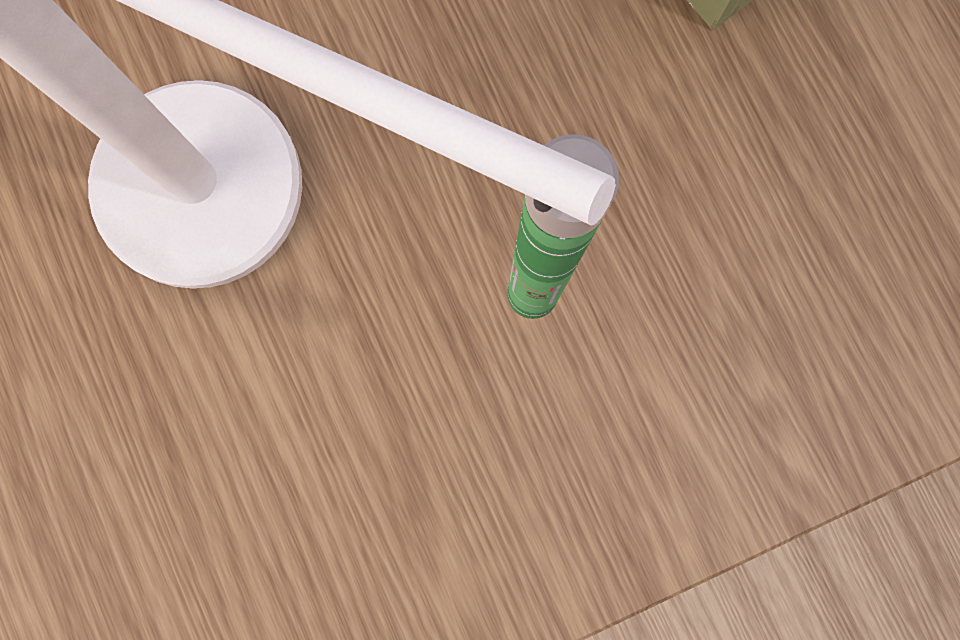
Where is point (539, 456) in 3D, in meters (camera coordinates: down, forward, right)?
(0.067, 0.460, 0.029)

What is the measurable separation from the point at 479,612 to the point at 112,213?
264 millimetres

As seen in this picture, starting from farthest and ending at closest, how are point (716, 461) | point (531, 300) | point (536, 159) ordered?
1. point (716, 461)
2. point (531, 300)
3. point (536, 159)

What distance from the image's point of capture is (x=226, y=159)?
0.465m

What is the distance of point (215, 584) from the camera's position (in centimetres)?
45.2

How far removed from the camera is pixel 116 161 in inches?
18.31

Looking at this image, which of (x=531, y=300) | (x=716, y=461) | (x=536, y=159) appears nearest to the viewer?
(x=536, y=159)

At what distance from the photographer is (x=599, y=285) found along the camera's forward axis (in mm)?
471

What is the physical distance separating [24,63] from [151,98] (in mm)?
182

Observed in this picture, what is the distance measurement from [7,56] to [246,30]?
0.175m

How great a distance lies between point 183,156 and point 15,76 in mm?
141

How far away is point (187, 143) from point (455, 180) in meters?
0.132

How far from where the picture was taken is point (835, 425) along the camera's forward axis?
46.2 cm

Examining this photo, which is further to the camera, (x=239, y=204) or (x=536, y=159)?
(x=239, y=204)

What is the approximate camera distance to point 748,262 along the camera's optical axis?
473 millimetres

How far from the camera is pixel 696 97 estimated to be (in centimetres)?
48.4

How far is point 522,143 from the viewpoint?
0.133m

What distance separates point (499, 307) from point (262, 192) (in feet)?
0.426

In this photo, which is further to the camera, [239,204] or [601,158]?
[239,204]

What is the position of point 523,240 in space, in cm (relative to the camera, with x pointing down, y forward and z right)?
(-1.5, 17.9, 0.8)

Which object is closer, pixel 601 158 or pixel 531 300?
pixel 601 158

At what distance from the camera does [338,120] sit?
0.482 m

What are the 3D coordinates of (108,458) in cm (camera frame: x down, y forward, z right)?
(6.8, 46.0, -18.2)
